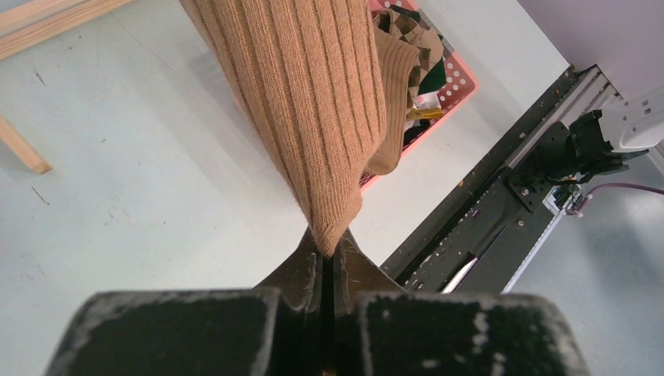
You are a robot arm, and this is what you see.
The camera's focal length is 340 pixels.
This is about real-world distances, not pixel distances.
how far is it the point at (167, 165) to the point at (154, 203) 4.7 cm
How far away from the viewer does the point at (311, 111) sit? 9.5 cm
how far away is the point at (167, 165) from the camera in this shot 40.0 cm
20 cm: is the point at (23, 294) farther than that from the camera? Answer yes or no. Yes
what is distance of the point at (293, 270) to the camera 9.1 cm
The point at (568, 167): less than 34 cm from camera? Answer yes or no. No
